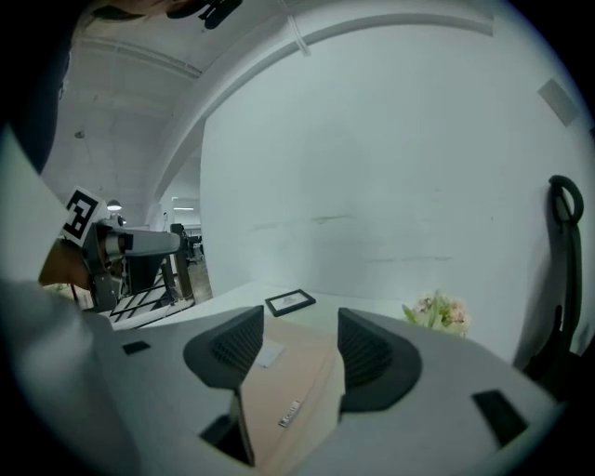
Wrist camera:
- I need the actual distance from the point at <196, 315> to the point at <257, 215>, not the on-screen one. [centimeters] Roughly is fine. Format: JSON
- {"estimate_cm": 49}
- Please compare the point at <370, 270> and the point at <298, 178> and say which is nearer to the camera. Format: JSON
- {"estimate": "point at <370, 270>"}
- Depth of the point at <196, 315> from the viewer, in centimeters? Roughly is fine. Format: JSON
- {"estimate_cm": 39}
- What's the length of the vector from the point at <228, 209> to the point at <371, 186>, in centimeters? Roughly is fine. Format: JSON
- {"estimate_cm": 75}
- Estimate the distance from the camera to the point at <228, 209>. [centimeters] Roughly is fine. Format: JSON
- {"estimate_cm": 77}
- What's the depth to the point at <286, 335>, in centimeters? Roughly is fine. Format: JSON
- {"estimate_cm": 24}
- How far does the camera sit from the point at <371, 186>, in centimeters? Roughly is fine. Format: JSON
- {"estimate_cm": 40}
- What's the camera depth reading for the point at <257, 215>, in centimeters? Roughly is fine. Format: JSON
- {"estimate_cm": 65}
